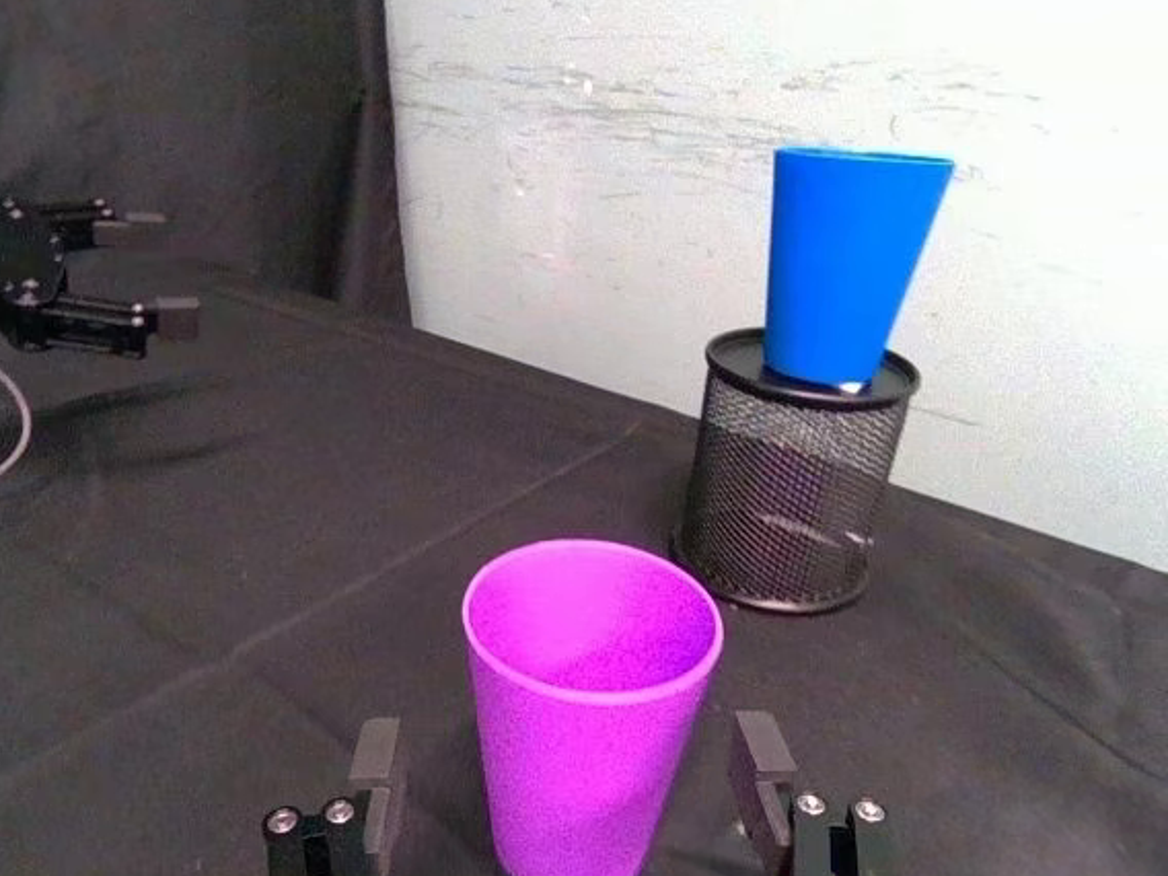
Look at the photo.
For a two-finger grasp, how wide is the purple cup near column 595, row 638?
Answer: The purple cup near column 595, row 638 has a width of 2.0 in.
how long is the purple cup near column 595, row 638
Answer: The length of the purple cup near column 595, row 638 is about 3.7 in.
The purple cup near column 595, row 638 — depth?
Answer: In camera coordinates, the purple cup near column 595, row 638 has a depth of 9.4 in.
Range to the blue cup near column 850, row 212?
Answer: From the lens, the blue cup near column 850, row 212 is about 11.0 in away.
